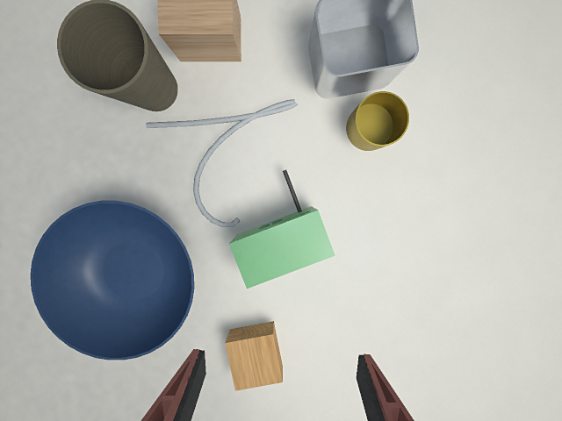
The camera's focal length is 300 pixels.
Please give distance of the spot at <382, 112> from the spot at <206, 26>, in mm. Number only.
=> 212
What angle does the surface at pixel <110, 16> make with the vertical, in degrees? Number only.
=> 6
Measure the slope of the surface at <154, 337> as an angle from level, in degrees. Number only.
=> 59
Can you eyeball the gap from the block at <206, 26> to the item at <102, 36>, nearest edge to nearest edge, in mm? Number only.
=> 10
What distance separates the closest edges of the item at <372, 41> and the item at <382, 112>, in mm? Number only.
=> 14
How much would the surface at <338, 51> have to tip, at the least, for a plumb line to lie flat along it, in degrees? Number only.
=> 90
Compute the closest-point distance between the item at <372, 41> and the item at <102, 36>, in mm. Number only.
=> 153
